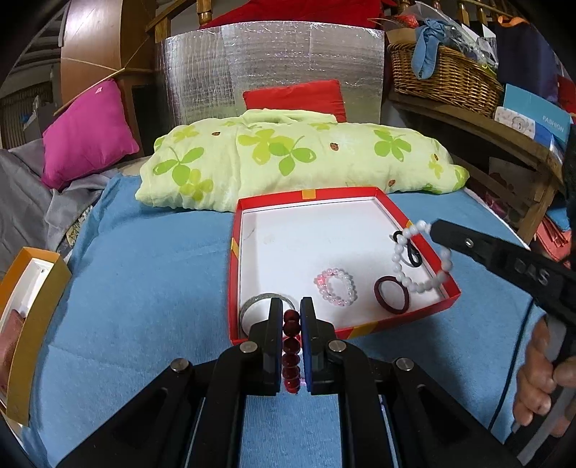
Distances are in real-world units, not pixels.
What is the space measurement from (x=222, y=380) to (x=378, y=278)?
244mm

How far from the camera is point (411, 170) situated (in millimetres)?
403

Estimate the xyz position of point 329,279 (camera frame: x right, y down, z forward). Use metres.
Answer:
(0.051, 0.040, 0.266)

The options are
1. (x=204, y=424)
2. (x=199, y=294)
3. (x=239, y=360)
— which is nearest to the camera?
(x=204, y=424)

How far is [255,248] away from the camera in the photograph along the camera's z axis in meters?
0.317

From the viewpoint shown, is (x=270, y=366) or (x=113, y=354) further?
(x=113, y=354)

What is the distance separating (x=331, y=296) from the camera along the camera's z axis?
24.5 centimetres

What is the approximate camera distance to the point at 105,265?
0.306m

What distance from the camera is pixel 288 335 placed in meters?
0.114

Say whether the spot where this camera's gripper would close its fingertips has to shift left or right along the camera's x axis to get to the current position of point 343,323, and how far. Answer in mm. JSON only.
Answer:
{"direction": "right", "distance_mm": 60}

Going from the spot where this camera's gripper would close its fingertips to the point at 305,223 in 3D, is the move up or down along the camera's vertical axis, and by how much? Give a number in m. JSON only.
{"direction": "up", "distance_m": 0.073}

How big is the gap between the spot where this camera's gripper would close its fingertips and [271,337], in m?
0.044

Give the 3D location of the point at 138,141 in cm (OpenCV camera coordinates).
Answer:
(-60.3, -42.8, 66.9)

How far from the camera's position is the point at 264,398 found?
16.8cm

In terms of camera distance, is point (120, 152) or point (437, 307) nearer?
point (437, 307)

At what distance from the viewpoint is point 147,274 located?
11.34 inches

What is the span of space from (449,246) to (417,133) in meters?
0.482

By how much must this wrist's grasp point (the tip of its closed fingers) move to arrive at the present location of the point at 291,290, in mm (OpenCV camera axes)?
(4, 16, 127)

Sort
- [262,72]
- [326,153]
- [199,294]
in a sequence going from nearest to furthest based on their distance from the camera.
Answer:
1. [199,294]
2. [326,153]
3. [262,72]

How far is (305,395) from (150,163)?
1.580 ft

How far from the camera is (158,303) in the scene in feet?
0.814

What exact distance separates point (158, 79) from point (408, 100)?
1077 millimetres

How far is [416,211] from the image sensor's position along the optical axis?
0.387m

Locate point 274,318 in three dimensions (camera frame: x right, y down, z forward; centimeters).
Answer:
(-0.6, 3.3, 10.1)

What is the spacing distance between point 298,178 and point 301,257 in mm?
173

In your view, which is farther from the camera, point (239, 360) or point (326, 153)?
point (326, 153)

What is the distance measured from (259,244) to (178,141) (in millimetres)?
318
